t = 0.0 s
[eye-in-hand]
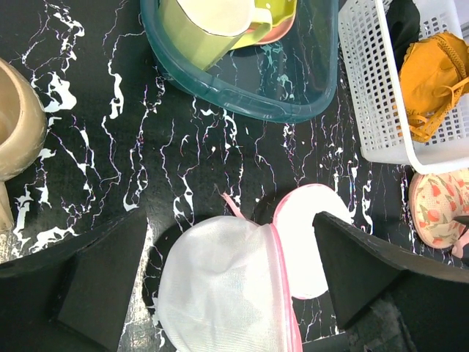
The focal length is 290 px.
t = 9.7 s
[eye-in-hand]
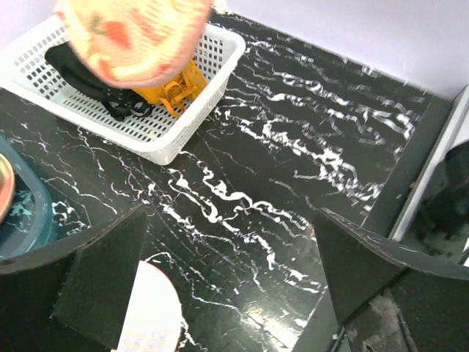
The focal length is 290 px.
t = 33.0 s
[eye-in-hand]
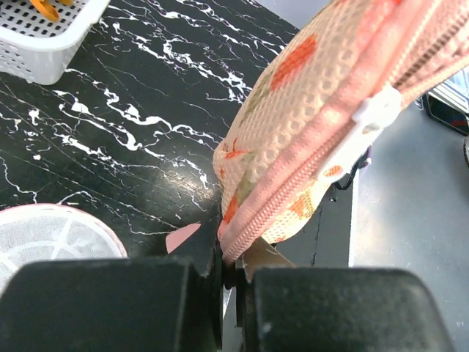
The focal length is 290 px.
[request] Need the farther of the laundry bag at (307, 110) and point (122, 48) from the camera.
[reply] point (122, 48)
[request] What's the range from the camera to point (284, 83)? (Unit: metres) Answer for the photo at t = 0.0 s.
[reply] approx. 0.439 metres
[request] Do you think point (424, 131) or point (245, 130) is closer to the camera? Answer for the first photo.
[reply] point (245, 130)
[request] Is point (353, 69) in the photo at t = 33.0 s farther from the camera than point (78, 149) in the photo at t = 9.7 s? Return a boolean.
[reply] false
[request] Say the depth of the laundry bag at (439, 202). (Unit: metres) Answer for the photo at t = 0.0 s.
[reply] approx. 0.552 metres
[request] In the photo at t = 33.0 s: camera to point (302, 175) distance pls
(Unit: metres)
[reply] approx. 0.074 metres
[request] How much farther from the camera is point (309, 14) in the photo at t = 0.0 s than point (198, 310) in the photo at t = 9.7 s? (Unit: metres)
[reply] 0.138 metres
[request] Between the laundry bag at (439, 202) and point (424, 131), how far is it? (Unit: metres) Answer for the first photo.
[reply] approx. 0.142 metres
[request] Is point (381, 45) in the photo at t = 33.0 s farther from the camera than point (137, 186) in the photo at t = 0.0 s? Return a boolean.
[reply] false
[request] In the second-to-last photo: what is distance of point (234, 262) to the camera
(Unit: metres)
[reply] approx. 0.382 metres
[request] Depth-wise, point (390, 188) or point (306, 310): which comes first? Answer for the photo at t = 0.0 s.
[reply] point (306, 310)
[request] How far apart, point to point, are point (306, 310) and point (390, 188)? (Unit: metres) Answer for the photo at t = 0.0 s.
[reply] approx. 0.290 metres
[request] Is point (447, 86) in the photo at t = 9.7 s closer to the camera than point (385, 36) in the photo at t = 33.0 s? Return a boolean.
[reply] false
